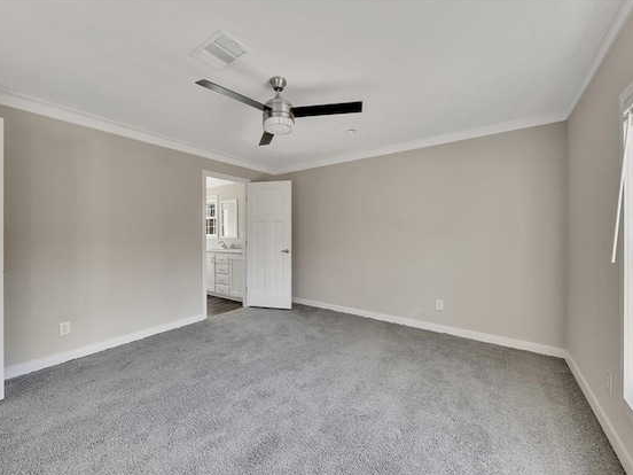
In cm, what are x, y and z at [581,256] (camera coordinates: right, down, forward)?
(207, 15, 225)

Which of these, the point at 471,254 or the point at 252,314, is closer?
the point at 471,254

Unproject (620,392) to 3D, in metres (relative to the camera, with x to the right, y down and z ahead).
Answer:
(1.55, 0.79, 1.48)

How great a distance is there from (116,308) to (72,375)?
0.77m

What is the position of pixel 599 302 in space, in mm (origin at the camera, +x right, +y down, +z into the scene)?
(1814, 417, 1860)

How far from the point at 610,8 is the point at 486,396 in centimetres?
243

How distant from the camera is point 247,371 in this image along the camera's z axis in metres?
2.39

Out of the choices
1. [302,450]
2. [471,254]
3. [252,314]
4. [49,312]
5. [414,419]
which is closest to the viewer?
[302,450]

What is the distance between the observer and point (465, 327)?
3.26m

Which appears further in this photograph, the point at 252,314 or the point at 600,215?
the point at 252,314

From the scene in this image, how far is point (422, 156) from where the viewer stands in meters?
3.52

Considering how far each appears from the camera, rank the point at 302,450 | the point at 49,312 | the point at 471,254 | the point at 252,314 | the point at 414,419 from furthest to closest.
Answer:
the point at 252,314 > the point at 471,254 > the point at 49,312 > the point at 414,419 > the point at 302,450

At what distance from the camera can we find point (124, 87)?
2172 mm

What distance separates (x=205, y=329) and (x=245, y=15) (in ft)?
10.4

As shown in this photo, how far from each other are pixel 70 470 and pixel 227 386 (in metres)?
0.96

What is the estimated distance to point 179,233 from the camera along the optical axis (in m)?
3.53

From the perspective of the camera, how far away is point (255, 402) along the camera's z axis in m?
1.95

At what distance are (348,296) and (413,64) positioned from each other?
3039 millimetres

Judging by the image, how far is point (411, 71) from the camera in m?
2.04

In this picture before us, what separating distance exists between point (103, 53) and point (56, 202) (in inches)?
61.1

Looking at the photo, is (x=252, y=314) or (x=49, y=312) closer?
(x=49, y=312)

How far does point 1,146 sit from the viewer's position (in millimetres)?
1895

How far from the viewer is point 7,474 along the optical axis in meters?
1.31
